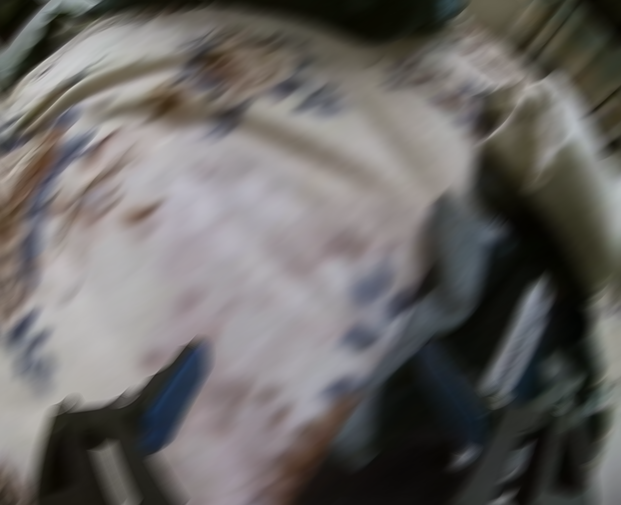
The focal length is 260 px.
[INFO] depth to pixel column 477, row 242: 20.2 centimeters
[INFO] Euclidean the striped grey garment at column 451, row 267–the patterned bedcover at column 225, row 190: 18.6 centimeters
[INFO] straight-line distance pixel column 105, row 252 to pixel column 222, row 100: 17.5 centimeters
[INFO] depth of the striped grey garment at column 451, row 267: 18.7 centimeters
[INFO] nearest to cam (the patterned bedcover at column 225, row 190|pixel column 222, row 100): the patterned bedcover at column 225, row 190
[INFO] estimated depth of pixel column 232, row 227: 17.9 centimeters
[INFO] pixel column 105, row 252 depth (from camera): 15.1 centimeters
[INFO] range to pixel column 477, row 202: 25.0 centimeters
